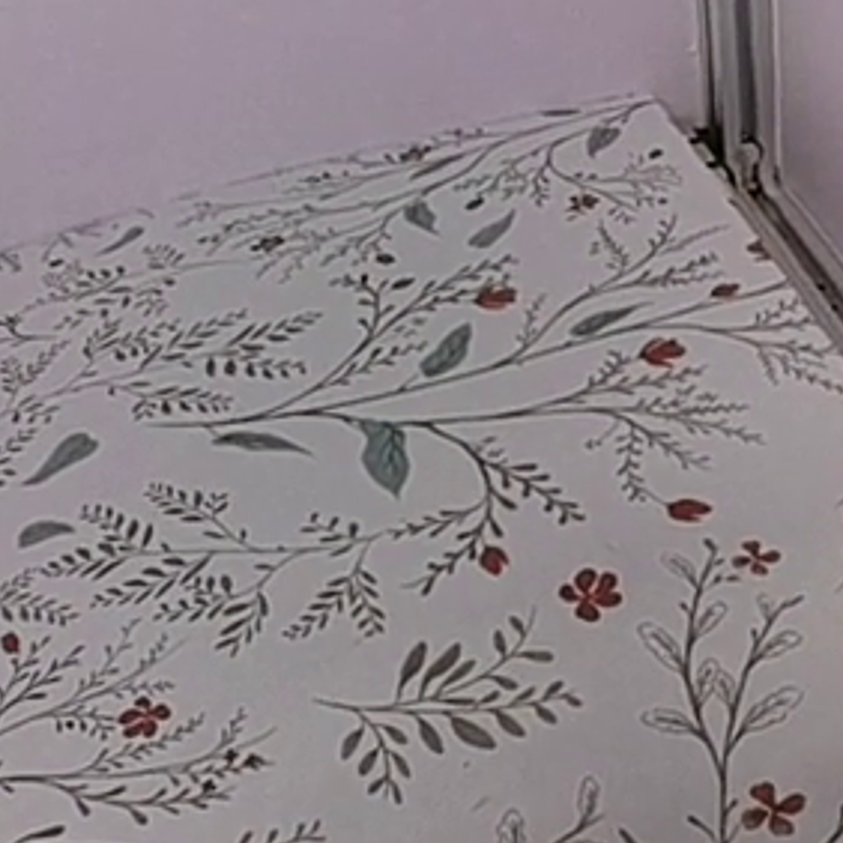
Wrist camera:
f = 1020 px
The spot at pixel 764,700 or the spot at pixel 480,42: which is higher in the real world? spot at pixel 480,42
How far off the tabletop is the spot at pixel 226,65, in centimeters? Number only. 6.3
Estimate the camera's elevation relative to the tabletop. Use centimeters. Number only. 21.0
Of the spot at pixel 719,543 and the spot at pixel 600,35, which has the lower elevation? spot at pixel 719,543
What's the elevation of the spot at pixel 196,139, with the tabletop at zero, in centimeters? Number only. 2.8
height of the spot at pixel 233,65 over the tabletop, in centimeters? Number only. 6.2
